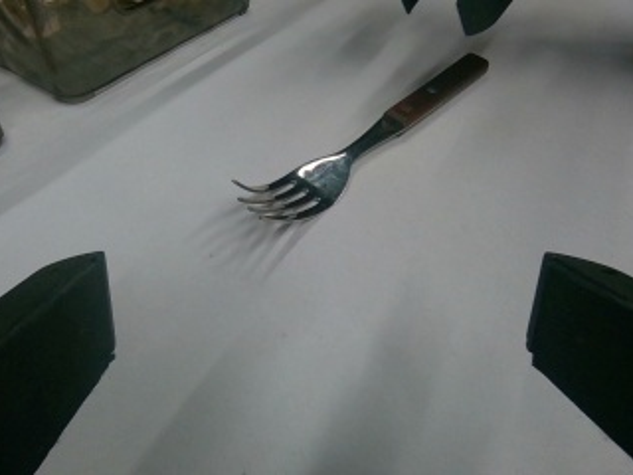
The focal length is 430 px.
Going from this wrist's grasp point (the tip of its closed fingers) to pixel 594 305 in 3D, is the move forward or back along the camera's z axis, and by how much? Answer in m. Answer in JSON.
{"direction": "back", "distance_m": 0.045}

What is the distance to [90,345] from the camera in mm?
79

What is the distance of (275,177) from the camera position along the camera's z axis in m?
0.186

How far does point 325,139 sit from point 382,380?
0.387ft

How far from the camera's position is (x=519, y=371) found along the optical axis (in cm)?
14.9

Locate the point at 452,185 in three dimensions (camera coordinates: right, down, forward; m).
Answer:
(0.062, -0.024, 0.204)

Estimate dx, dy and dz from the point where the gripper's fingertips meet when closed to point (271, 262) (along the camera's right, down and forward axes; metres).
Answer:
(-0.017, 0.002, 0.044)

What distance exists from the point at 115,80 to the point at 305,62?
0.106 meters

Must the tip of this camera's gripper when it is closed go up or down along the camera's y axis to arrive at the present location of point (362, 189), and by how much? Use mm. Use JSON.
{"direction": "up", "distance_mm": 29}

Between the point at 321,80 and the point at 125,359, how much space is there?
180 millimetres

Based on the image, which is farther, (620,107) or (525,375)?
(620,107)

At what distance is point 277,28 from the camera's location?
0.889 ft

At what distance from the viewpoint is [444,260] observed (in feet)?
0.570

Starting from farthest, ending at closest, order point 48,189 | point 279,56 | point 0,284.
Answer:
1. point 279,56
2. point 48,189
3. point 0,284

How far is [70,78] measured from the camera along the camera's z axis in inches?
7.25

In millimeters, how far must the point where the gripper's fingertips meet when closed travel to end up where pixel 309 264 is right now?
46

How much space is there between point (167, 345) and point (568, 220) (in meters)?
0.180

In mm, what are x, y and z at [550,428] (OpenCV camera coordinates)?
(72, 59, 138)

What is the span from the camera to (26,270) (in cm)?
13.6

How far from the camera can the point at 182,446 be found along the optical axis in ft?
0.374

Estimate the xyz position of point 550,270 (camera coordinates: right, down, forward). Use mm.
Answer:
(40, 6, 76)

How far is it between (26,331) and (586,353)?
87 mm

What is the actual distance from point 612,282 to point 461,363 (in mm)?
83

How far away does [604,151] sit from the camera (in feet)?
0.794

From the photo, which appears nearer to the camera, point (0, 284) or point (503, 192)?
point (0, 284)

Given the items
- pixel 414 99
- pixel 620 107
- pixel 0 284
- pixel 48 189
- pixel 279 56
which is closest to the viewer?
pixel 0 284

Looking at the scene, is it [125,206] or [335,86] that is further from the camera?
[335,86]
